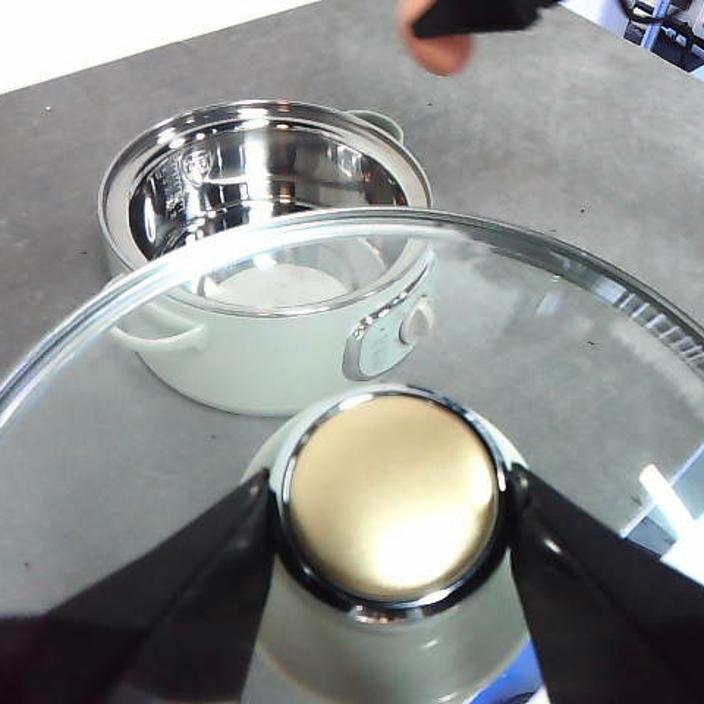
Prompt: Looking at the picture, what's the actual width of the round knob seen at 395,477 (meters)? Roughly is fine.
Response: It measures about 0.04 m.

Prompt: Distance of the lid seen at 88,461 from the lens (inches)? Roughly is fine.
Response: 19 in from the camera.

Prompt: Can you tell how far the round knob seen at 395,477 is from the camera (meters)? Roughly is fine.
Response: About 0.11 m.

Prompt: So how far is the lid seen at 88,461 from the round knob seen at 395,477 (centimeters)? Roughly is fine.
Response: My estimate is 43 cm.

